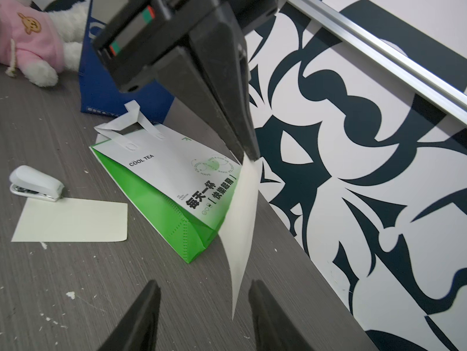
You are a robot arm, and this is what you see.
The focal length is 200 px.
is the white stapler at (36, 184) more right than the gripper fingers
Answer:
Nope
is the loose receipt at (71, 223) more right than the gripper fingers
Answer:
Nope
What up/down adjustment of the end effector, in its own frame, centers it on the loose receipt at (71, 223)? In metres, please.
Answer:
down by 0.101
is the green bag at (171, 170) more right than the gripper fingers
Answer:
Nope
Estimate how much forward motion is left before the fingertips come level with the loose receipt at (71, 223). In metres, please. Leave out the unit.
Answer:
0.171
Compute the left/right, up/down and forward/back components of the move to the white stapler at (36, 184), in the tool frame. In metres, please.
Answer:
left by 0.245, down by 0.042, forward by 0.176
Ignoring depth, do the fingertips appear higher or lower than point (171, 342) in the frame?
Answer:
Higher
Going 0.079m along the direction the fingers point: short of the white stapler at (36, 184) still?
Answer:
Yep
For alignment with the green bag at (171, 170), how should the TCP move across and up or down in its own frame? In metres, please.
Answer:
left by 0.076, down by 0.065
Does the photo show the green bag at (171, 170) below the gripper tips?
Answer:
Nope
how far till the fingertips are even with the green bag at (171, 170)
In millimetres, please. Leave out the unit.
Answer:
267
